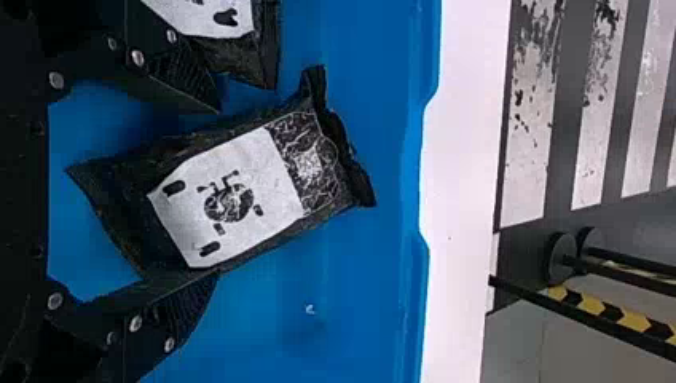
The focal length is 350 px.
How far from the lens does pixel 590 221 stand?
2.267 m

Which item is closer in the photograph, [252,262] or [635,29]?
[252,262]

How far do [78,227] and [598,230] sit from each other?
2.837m

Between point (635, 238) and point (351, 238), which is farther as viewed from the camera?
point (635, 238)

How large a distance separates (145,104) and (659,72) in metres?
3.452

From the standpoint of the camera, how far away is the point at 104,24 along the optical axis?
0.375ft

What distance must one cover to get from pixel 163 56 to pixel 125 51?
1.5 cm

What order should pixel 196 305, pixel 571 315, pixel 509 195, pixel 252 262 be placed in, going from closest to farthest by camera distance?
1. pixel 196 305
2. pixel 252 262
3. pixel 571 315
4. pixel 509 195

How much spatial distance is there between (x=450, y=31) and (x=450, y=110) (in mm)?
65

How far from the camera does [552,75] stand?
175.6 cm

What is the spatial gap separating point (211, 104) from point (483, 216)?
11.17 inches

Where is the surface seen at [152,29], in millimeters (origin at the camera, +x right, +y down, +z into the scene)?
(-70, -60, 128)

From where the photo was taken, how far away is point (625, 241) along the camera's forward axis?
265.1cm

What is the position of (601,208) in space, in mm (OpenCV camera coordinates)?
(1795, 123, 2329)

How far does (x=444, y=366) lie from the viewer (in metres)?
0.348

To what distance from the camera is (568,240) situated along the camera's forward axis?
6.745 feet

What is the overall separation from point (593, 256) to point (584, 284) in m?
0.204

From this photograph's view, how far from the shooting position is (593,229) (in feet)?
7.378

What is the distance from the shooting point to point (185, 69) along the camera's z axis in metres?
0.144

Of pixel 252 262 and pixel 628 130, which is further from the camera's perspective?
pixel 628 130

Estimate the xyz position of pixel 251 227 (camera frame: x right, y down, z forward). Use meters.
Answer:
(-0.045, 0.019, 0.178)

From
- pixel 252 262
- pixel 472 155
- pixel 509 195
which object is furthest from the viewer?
pixel 509 195

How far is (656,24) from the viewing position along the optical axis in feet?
7.639
